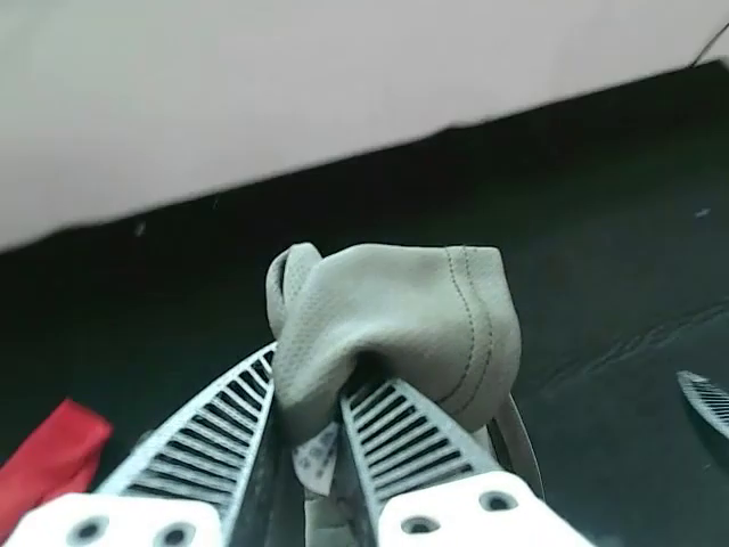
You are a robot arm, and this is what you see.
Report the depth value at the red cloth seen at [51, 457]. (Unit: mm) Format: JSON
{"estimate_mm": 437}
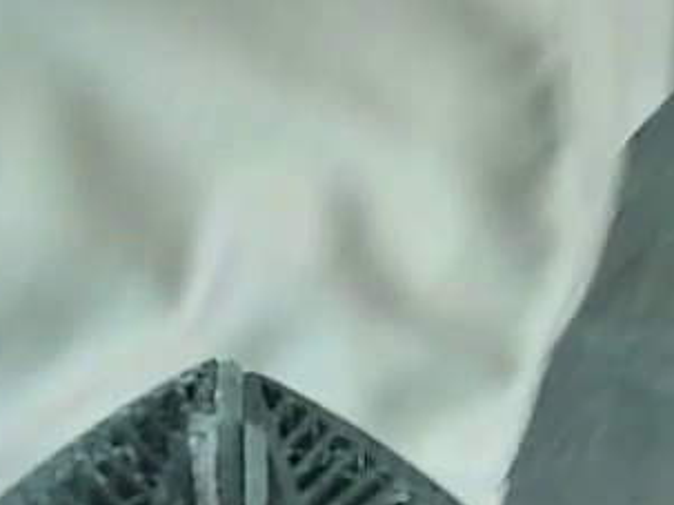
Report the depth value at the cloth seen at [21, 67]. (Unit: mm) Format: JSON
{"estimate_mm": 180}
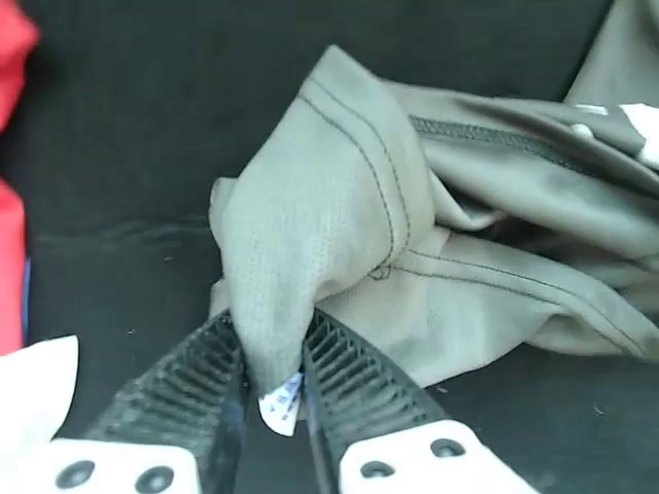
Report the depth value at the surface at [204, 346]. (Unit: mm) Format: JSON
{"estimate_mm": 107}
